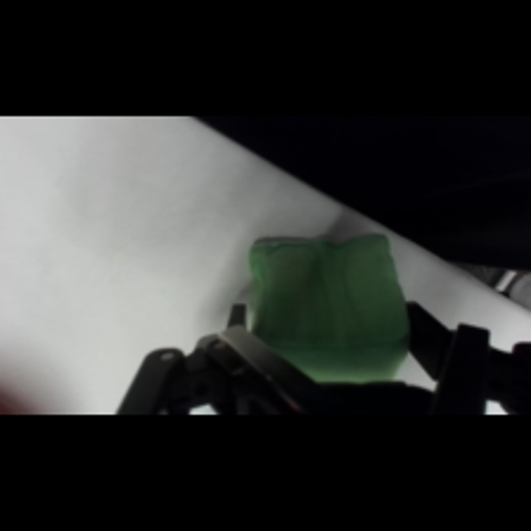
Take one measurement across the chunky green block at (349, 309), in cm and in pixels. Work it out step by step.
True size ≈ 6.9 cm
Endpoints: (255, 314), (404, 307)
Apparent size = √((404 − 255)² + (314 − 307)²) = 149 px
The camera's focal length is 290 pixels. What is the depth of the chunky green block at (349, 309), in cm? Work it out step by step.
Distance from the camera = focal length × true size ÷ apparent size = 290 × 6.9 ÷ 149 = 13.4 cm
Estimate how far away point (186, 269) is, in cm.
17.3
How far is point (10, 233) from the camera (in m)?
0.17
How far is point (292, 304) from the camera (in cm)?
13.4
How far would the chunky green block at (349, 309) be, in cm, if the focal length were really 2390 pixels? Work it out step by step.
Distance from the camera = focal length × true size ÷ apparent size = 2390 × 6.9 ÷ 149 = 110.7 cm
